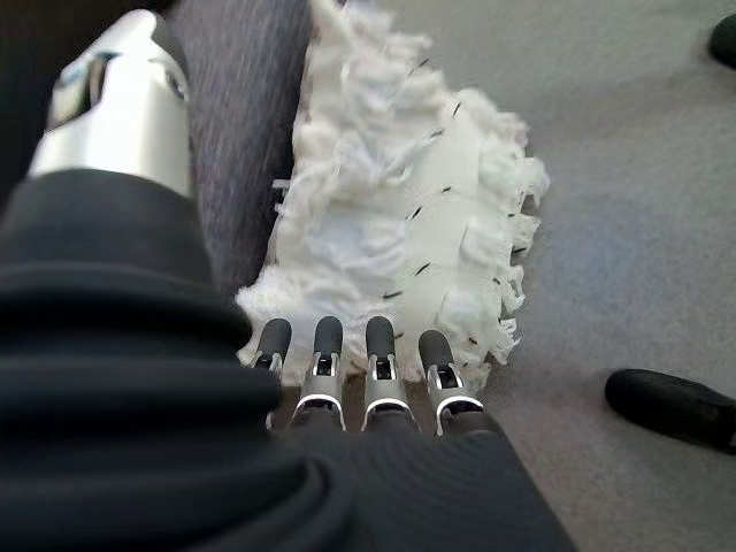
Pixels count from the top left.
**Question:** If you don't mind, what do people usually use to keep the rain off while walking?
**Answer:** An umbrella or a raincoat

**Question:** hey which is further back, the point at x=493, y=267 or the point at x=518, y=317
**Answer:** point at x=518, y=317

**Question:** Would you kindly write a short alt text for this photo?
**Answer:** A dark robotic hand with metallic finger joints reaches towards a ragged white piece of material on a grey surface.

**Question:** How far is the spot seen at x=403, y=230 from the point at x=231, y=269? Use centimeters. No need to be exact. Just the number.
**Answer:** 16

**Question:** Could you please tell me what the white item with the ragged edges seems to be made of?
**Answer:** It seems to be made of a soft, frayed fabric or fluffy fibre.

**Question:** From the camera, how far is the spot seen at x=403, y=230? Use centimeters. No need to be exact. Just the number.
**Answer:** 31

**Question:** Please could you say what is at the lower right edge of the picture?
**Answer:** It is a black, elongated object with a rounded end, lying on the grey surface.

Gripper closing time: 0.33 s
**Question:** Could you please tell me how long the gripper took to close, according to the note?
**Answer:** The gripper closing time is given as 0.33 s.

